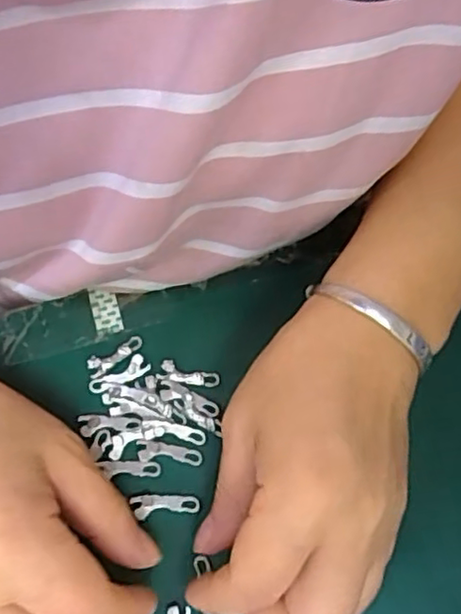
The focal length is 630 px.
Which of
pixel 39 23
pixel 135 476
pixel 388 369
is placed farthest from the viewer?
pixel 135 476

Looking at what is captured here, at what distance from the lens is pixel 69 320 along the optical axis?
11.97 inches

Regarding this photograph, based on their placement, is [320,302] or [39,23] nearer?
[39,23]

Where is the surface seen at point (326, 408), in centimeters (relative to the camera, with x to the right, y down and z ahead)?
(3.3, 3.5, 22.0)

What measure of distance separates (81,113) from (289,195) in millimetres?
83

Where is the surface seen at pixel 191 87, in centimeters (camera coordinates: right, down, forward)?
(-1.2, -6.7, 19.1)

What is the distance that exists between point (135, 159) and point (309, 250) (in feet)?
0.437

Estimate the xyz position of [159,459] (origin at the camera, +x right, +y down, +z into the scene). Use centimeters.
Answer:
(-3.1, 6.6, 27.8)

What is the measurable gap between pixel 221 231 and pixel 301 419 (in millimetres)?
86

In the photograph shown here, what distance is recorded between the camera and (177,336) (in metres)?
0.302

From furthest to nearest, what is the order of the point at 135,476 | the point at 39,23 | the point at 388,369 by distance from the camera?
the point at 135,476 → the point at 388,369 → the point at 39,23

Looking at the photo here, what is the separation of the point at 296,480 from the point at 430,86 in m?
0.138

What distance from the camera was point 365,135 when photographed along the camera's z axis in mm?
227

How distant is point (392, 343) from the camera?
23.8 cm

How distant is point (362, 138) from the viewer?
0.746ft

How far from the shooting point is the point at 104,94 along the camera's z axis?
21.1cm

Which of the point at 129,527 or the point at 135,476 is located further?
the point at 135,476

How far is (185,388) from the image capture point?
0.290m

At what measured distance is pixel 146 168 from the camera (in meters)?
0.213

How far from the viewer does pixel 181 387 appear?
0.950 ft

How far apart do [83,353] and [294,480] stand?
130mm

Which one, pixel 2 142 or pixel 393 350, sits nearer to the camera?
pixel 2 142

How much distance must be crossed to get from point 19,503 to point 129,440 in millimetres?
83
